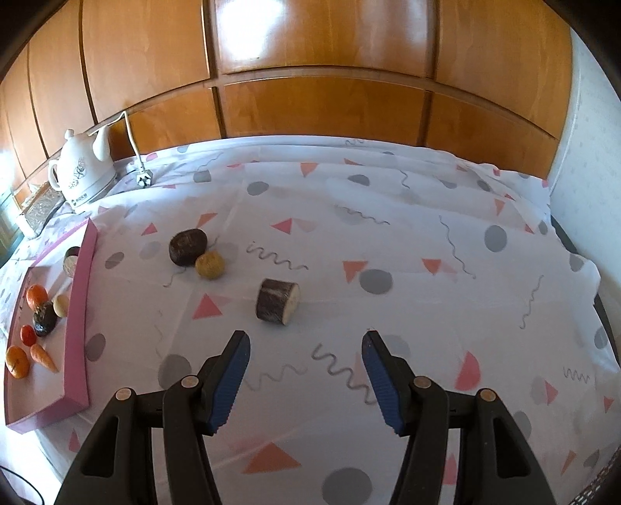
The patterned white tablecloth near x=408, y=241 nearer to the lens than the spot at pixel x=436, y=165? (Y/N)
Y
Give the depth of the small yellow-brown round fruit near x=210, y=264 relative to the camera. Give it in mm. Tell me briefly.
199mm or so.
